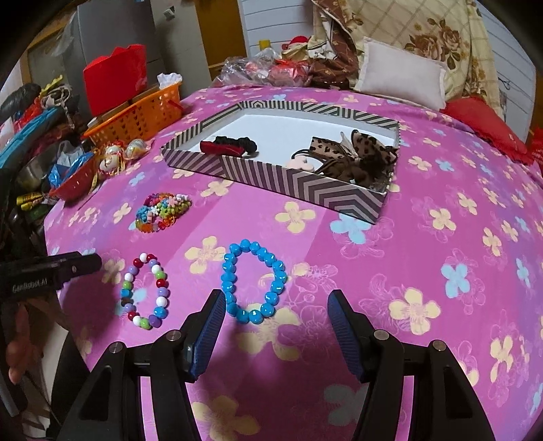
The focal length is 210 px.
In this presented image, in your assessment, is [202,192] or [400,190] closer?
[400,190]

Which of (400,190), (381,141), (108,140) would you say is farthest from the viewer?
(108,140)

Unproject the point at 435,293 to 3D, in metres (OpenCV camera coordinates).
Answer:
(0.131, 0.042, 0.128)

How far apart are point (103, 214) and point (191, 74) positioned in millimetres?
1522

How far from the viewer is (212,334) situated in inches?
3.54

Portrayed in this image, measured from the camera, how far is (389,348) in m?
0.063

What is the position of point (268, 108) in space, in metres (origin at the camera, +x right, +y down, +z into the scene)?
(-0.010, -0.272, 0.367)

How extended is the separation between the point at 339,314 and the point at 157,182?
1.010 ft

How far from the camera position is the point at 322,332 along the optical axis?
5.05 inches

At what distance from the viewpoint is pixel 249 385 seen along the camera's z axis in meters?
0.110

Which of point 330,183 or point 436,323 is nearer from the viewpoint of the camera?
point 436,323

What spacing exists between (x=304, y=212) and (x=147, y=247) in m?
0.168

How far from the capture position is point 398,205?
0.191 meters

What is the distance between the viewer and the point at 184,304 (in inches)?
5.98

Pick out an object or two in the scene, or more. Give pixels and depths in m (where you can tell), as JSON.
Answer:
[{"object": "striped box", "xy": [272, 176], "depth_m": 0.202}, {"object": "orange basket", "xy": [136, 116], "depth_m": 0.382}, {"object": "multicolour bead bracelet", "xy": [145, 290]}, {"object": "blue bead bracelet", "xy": [252, 283]}, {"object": "red bowl", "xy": [77, 184]}]

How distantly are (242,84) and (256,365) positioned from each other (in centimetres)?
94.9

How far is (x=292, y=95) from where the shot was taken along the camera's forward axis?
0.503 meters

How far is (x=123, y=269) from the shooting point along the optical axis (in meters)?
0.181
